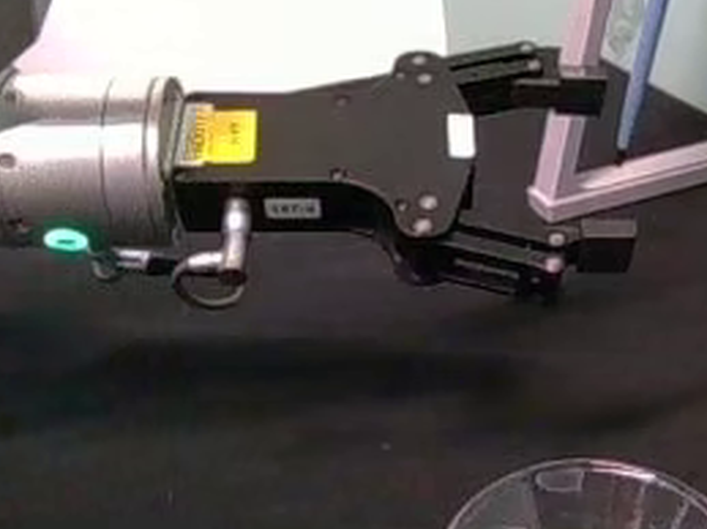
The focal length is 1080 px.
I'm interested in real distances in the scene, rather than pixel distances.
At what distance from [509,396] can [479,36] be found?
0.641m

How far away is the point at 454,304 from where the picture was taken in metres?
0.503

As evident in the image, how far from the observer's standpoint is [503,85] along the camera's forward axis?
0.380 metres

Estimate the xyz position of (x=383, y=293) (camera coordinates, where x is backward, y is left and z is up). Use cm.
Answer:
(-52.2, -1.6, -1.4)

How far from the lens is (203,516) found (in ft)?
1.294

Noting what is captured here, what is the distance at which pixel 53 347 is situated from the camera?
1.695ft

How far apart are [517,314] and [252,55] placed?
64.4 centimetres

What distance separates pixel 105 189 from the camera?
34.7 cm

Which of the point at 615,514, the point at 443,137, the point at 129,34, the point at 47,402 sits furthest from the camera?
the point at 129,34

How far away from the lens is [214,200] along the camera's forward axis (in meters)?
0.354

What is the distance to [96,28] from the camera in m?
1.028

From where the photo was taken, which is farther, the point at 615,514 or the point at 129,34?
the point at 129,34

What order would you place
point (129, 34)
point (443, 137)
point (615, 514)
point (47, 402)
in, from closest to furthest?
point (615, 514) < point (443, 137) < point (47, 402) < point (129, 34)

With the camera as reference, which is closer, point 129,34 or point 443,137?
point 443,137

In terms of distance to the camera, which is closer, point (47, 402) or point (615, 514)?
point (615, 514)

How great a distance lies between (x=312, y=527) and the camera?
38.1cm

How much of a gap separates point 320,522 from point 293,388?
0.288ft

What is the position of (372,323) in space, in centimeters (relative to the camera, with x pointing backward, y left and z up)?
(-49.7, -1.0, -2.7)

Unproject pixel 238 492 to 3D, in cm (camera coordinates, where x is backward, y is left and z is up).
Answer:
(-40.4, 4.0, -8.4)

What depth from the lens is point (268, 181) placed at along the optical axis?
0.346 m

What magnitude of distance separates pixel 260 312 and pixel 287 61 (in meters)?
0.601

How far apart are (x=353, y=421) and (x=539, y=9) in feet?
1.800

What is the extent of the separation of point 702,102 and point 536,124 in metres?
0.112
